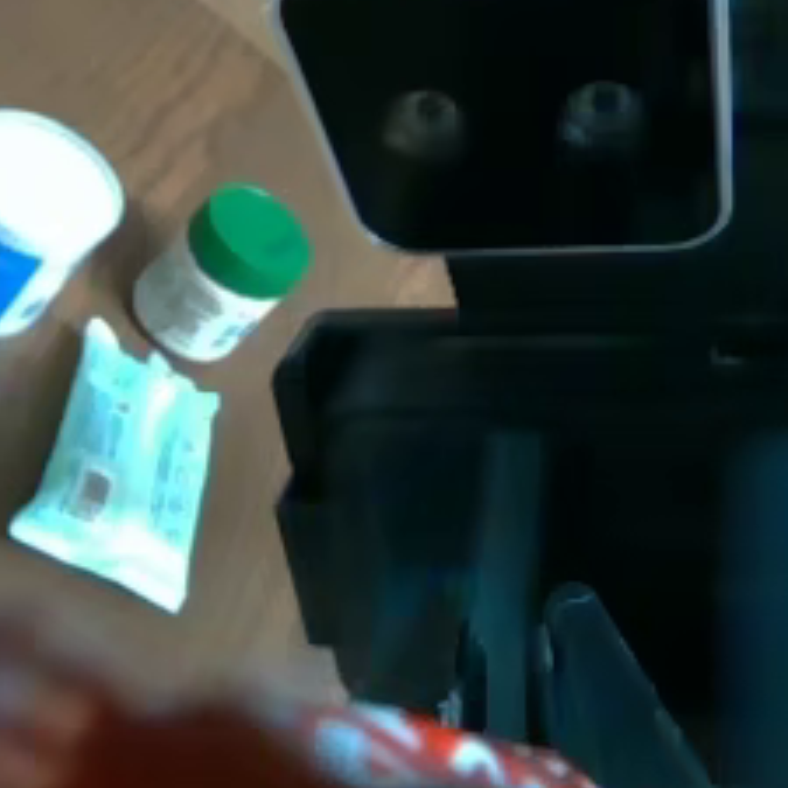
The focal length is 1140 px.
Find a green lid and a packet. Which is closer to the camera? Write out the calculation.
Green lid: at (246, 236), depth ~ 60.9 cm
Packet: at (106, 520), depth ~ 51.0 cm
Comparison: 51.0 < 60.9
Closer to the camera: packet
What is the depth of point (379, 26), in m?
0.108
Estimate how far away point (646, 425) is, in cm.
13.5
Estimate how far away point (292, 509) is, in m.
0.153
